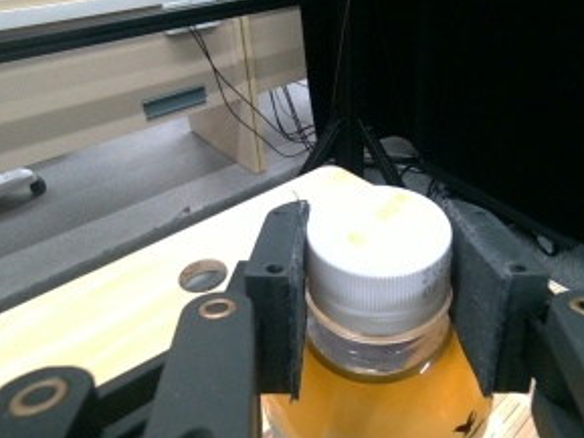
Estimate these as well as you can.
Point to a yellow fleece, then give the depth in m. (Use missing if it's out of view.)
missing
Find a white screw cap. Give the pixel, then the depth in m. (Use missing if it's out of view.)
[378, 247], 0.08 m
